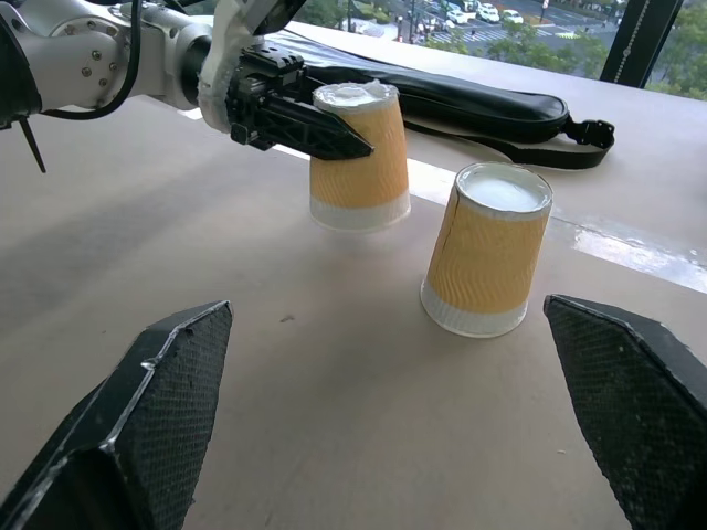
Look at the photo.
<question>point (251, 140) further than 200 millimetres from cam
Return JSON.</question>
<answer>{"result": true}</answer>
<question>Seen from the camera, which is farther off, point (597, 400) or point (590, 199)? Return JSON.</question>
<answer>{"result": "point (590, 199)"}</answer>
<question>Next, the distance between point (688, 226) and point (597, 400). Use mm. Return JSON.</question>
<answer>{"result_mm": 340}</answer>
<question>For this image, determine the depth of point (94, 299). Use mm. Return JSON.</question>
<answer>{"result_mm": 286}</answer>
